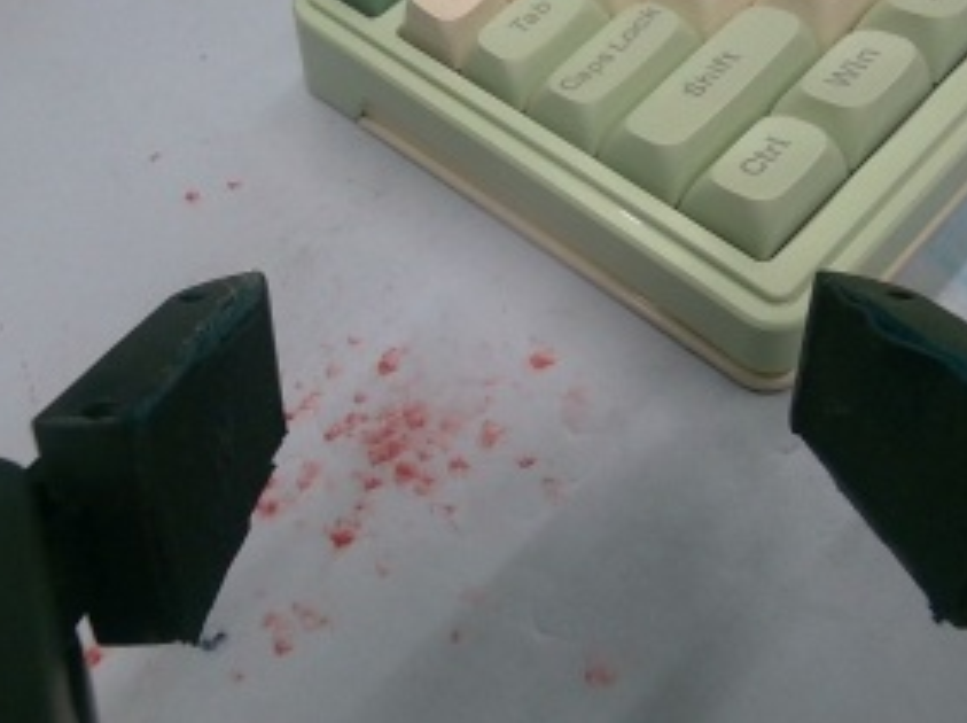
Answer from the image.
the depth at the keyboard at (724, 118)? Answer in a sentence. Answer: It's roughly 12.7 cm from the lens.
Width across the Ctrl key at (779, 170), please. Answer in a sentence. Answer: I'd say 2.2 cm.
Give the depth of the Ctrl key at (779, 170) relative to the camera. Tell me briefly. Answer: Approximately 11.9 cm.
